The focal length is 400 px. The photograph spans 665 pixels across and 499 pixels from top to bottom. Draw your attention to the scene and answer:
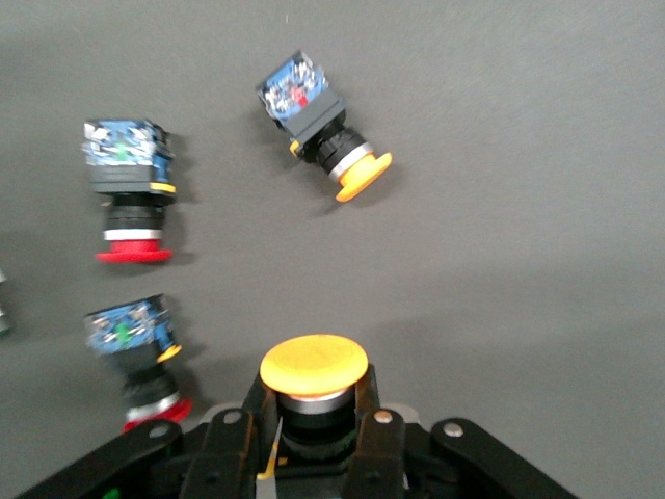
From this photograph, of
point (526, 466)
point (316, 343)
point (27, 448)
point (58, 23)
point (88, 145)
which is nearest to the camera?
point (526, 466)

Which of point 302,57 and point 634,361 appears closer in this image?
point 302,57

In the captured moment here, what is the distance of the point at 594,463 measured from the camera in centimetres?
27.1

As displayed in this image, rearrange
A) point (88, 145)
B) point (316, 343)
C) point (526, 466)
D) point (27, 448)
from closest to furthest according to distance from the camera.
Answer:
point (526, 466) → point (316, 343) → point (88, 145) → point (27, 448)

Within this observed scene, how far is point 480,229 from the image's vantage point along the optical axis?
253 millimetres

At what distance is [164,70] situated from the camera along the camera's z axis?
0.782 ft

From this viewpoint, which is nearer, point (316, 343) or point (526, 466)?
point (526, 466)

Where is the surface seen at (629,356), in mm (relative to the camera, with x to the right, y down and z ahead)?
(195, 70, 265)

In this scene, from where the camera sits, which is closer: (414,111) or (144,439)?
(144,439)

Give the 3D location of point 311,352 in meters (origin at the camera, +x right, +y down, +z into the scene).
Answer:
(-0.009, 0.038, 0.149)

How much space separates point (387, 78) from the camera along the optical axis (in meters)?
0.24

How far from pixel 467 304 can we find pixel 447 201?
67 millimetres

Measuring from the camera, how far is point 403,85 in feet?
0.80

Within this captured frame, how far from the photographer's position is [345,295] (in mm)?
255

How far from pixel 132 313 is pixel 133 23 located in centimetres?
17.0

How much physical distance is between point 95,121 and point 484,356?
269 millimetres

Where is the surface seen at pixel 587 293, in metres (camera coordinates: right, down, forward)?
(0.164, 0.028, 0.260)

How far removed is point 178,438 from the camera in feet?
0.36

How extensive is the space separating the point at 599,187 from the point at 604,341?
10.1cm

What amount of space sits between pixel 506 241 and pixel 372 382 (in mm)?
155

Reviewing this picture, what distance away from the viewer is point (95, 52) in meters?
0.24

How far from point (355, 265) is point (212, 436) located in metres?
0.16

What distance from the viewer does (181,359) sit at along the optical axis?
0.839 feet
